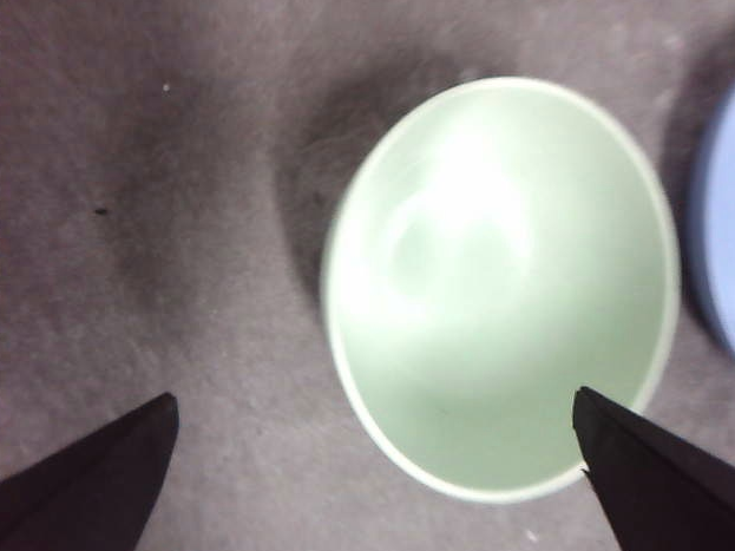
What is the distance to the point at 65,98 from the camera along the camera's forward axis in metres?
0.175

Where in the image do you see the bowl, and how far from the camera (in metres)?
(499, 289), 0.227 metres

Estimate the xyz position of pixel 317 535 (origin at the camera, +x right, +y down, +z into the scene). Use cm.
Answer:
(-2.0, 10.3, 21.3)

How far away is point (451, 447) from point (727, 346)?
18.4cm

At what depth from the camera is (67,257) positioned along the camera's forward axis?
0.178 m

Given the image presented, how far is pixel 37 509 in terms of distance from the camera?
80 millimetres

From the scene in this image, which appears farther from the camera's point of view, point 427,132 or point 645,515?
point 427,132

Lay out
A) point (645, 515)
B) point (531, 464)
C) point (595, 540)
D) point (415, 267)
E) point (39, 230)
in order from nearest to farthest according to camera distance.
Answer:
point (645, 515) → point (39, 230) → point (531, 464) → point (415, 267) → point (595, 540)

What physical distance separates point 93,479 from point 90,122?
5.05 inches

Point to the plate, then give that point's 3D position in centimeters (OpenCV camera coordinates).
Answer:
[723,241], at (18.3, -1.8, 27.2)

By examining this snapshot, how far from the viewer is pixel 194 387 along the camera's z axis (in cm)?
19.3

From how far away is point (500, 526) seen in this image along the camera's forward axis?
0.805 ft

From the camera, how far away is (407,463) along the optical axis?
0.168 m

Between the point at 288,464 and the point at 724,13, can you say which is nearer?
the point at 288,464

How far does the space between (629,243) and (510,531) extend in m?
0.142

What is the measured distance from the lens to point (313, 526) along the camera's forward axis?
0.695 ft

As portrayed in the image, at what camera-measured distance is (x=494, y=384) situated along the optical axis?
21.9cm

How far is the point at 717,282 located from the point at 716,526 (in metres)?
0.219

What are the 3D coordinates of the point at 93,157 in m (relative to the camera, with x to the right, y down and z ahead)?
(-0.090, -0.039, 0.179)
